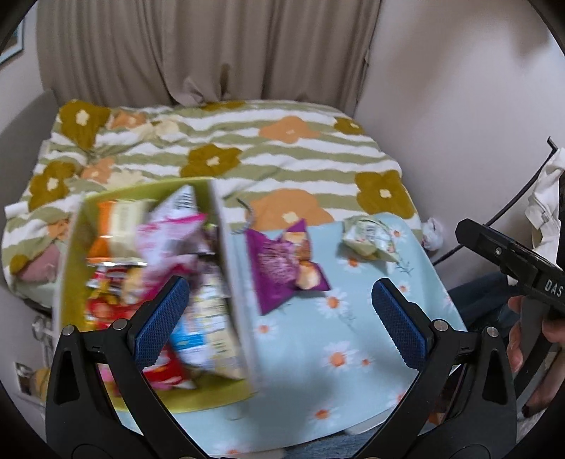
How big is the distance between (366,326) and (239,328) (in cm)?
24.0

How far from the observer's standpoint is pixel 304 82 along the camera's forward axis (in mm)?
1202

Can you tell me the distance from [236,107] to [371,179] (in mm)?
763

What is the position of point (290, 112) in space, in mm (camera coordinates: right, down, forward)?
(49, -546, 1048)

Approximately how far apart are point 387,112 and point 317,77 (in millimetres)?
500

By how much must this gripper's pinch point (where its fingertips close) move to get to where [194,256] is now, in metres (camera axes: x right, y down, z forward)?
(-0.099, 0.010, 0.099)

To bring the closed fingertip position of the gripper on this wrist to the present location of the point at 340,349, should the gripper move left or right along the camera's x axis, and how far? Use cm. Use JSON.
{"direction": "right", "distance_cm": 9.7}

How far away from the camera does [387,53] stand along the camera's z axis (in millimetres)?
910

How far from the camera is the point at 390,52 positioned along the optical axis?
0.884m

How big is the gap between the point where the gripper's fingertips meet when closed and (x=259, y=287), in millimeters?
212

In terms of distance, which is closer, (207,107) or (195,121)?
(195,121)

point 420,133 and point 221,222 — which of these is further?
point 420,133

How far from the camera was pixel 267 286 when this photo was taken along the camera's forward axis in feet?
1.028

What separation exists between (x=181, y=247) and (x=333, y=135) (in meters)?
0.987

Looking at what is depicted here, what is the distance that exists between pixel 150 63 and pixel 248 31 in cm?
57.6

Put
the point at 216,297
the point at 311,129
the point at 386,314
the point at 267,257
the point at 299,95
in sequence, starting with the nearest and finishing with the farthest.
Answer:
the point at 386,314
the point at 216,297
the point at 267,257
the point at 311,129
the point at 299,95

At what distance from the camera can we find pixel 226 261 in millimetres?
249

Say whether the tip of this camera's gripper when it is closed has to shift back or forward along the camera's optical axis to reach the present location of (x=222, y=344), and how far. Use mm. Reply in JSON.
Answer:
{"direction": "forward", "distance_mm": 68}

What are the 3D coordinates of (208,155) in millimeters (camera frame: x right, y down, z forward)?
(-293, -244, 813)

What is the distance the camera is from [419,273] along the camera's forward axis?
39.4 centimetres

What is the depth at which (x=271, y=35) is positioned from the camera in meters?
0.943

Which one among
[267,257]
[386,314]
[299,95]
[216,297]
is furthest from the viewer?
[299,95]

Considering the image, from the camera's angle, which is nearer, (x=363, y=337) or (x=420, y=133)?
(x=363, y=337)

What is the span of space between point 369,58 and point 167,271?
5.108 feet

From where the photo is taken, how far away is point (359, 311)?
1.122 feet

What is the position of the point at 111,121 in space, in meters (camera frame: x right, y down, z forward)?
(-0.851, -0.474, 0.762)

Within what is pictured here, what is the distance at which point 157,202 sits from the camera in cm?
31.5
